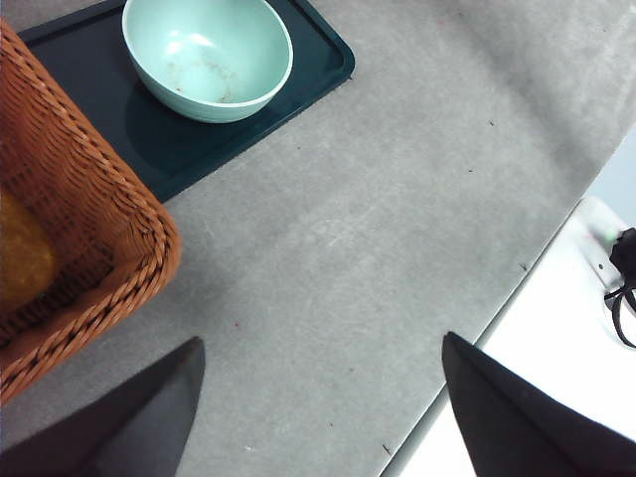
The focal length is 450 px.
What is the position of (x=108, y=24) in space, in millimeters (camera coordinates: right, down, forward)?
(-175, -174, 367)

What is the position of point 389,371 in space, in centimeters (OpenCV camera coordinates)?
(4.9, 10.3, 35.1)

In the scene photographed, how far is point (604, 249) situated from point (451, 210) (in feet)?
0.614

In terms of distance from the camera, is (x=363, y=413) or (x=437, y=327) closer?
(x=363, y=413)

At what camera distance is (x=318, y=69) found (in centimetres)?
42.6

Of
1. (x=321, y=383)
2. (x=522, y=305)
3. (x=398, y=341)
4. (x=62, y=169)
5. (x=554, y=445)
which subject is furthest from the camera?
(x=522, y=305)

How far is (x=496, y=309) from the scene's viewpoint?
40.8 cm

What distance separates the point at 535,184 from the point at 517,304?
0.143 m

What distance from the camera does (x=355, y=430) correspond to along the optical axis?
0.327 metres

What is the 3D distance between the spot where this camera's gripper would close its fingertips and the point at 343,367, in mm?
227

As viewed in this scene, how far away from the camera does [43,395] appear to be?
0.269 metres

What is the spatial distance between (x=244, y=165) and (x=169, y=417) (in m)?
0.289

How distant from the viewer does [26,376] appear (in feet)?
0.724

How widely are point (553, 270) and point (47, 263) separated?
16.80 inches

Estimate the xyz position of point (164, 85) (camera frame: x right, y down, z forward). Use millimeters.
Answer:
(-108, -103, 305)

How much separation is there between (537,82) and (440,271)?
0.980ft

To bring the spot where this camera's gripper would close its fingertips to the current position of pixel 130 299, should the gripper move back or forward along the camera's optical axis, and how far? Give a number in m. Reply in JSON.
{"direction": "forward", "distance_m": 0.123}

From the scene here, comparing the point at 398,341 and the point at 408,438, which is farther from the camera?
the point at 398,341

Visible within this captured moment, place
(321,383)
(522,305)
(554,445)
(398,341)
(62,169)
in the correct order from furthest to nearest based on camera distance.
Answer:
(522,305) > (398,341) > (321,383) > (62,169) > (554,445)

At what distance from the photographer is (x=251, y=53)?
0.378 m

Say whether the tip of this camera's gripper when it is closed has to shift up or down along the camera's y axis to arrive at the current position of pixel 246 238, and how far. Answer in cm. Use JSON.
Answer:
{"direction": "up", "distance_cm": 3.0}

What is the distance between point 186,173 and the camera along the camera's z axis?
34.5 cm

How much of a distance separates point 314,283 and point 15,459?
28.7 centimetres

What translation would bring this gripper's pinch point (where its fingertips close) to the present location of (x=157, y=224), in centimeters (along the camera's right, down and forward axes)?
(-9.9, -3.8, 14.1)

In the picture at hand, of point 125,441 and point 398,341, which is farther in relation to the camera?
point 398,341

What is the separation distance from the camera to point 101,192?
0.275 meters

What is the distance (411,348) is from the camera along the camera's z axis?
1.197 feet
